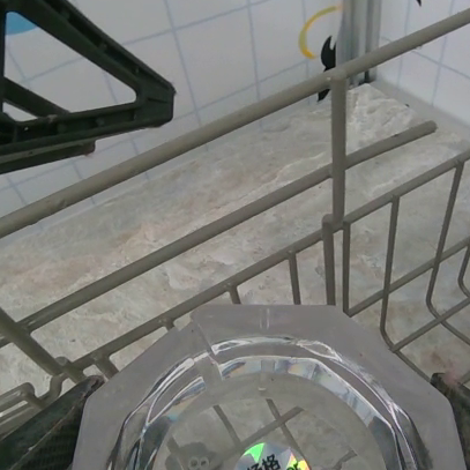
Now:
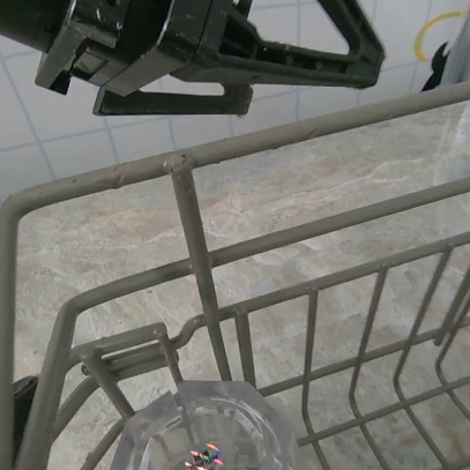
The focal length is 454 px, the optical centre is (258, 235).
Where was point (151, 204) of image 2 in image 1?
[67, 252]
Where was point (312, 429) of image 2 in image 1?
[239, 441]
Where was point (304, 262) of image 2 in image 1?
[218, 279]
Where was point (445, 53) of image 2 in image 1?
[332, 46]
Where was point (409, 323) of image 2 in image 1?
hidden
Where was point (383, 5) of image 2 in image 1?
[258, 14]
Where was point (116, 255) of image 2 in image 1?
[36, 311]
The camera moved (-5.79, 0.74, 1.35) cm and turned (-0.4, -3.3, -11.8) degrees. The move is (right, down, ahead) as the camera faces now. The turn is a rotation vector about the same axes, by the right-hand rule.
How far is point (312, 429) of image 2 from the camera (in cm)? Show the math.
In image 1: (239, 441)
Lens distortion: small
Without the rotation = (239, 441) rotated by (0.4, 3.3, 11.8) degrees = (224, 431)
Parallax in x = 224 - 312 = -88 px
Pixels from centre = 224 - 258 = -34 px
Depth = (focal length · move right - pixels from centre · move ahead) / parallax = (454 · (-5.79) - (-34) · 1.35) / (-88) = (-2628.66 - (-45.9)) / (-88) = -2582.76 / (-88) = 29.3 cm
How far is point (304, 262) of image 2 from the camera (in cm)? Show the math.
In image 1: (218, 279)
Lens distortion: small
Without the rotation = (218, 279) rotated by (0.4, 3.3, 11.8) degrees = (236, 269)
Parallax in x = 236 - 304 = -68 px
Pixels from centre = 236 - 258 = -22 px
Depth = (focal length · move right - pixels from centre · move ahead) / parallax = (454 · (-5.79) - (-22) · 1.35) / (-68) = (-2628.66 - (-29.7)) / (-68) = -2598.96 / (-68) = 38.2 cm
